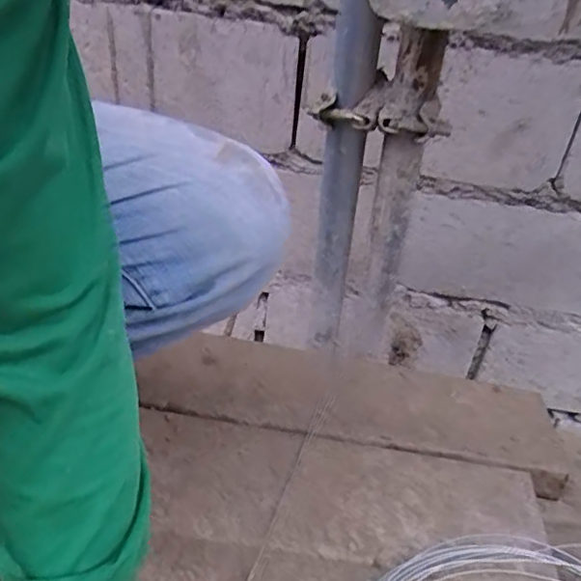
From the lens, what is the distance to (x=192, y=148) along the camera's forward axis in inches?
15.92

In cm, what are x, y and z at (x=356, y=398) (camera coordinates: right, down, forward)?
(8.5, 13.8, 77.3)

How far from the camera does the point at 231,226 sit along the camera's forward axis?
0.396 meters

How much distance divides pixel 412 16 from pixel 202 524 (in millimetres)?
493

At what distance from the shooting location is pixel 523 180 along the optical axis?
0.952 meters

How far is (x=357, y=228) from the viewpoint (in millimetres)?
779

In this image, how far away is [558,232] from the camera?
1031 mm

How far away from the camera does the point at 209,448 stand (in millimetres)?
669

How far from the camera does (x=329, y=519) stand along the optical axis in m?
0.611

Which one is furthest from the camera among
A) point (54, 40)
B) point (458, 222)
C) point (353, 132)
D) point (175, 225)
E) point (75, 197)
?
point (458, 222)

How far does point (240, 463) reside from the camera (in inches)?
25.85

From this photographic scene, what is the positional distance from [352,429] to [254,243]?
0.384m

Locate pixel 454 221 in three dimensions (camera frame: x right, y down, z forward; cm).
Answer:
(28.1, -11.8, 103.1)

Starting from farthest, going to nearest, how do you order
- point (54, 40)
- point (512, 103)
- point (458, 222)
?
point (458, 222)
point (512, 103)
point (54, 40)

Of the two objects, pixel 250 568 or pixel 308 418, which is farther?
pixel 308 418

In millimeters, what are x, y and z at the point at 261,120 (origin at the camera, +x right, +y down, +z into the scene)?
(-44, -252, 889)

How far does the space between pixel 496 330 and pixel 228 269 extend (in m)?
0.898

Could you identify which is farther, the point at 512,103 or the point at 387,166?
the point at 512,103

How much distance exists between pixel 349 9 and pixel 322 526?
1.661 ft

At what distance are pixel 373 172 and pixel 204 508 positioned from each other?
0.419m

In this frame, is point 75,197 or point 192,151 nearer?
point 75,197

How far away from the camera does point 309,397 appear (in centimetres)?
75.0

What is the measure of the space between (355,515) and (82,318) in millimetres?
409
